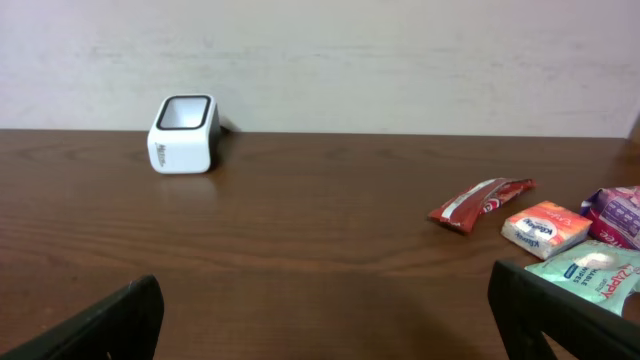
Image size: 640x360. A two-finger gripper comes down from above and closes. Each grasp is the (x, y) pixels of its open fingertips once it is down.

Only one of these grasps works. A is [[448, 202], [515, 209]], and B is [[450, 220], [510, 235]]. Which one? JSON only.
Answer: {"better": "A", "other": "finger_hits_object"}

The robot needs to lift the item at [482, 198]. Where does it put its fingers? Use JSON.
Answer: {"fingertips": [[443, 200], [490, 232]]}

